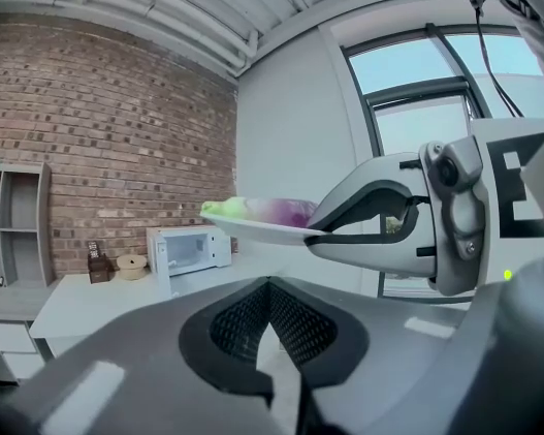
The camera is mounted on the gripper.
- camera range to the spot at x=293, y=220 (centimeters): 14.8
- camera proximity the small white microwave at x=189, y=249 vs the plate at x=252, y=229: plate
- distance camera to the eggplant at x=273, y=212 (centimeters): 14.4
- depth of the spot at x=416, y=190 (centimeters): 8.4
- closest between the spot at x=300, y=106 and the spot at x=221, y=67: spot at x=300, y=106
- the spot at x=230, y=159 depth (from camera) (centimeters): 132.5
- depth of the spot at x=286, y=256 (centimeters): 103.1
